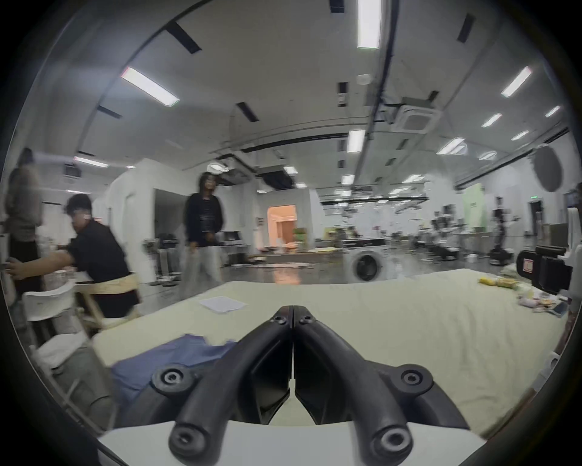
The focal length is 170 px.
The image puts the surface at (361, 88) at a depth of 12.3 ft.
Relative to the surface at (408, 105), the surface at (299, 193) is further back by 16.5 ft.
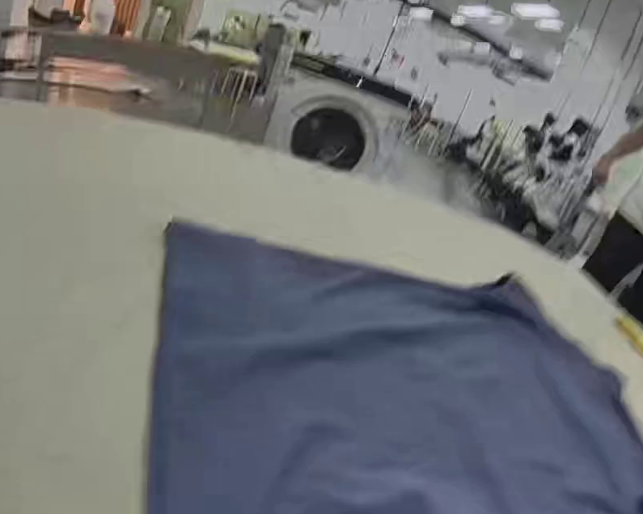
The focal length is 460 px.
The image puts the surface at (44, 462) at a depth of 0.7 ft.
